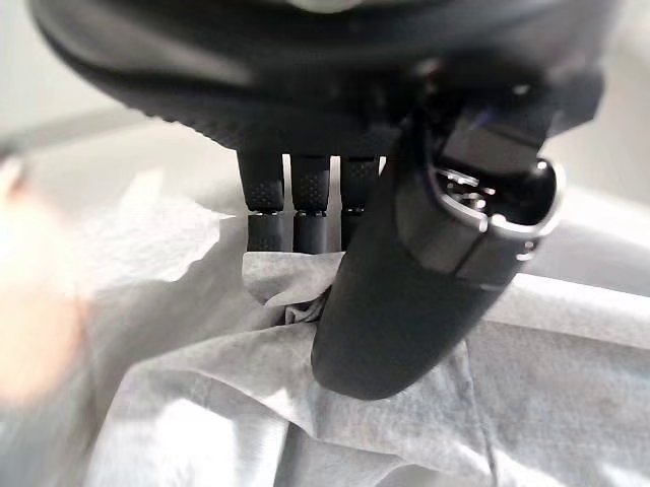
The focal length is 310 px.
Where along the depth axis is the point at [582, 425], counting from the camera? Answer in millimeters.
109
Given the point at [532, 357] and the point at [475, 289], return the one closer to the camera.
point at [475, 289]
camera to the point at [295, 261] distance pls
Answer in millimeters.
106
Tell me how far it is between the point at [532, 357] and the point at [146, 419]. Answer in millimeters.
138
Range to the point at [419, 412]? Answer in millimeters.
102
Let me know whether the point at [146, 419] is farther from the camera than 70 mm.
yes
Estimate the distance between the camera and the point at [295, 287]. Answer in millimeters.
104
Judging from the image, how far is the point at [295, 261] from the point at [419, 412]? Answer in millimeters.
65
